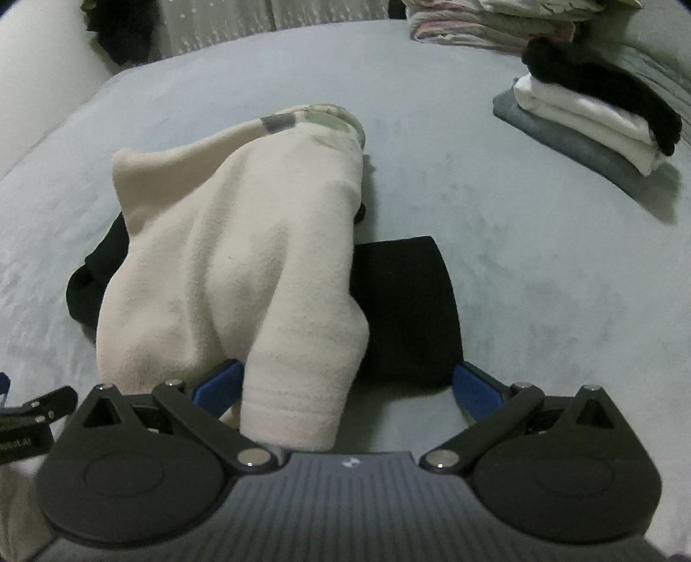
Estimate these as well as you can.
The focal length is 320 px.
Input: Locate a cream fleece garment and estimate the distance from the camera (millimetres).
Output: (224, 259), 124 millimetres
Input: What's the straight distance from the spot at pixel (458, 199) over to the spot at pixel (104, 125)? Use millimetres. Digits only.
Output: 746
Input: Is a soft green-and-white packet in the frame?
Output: No.
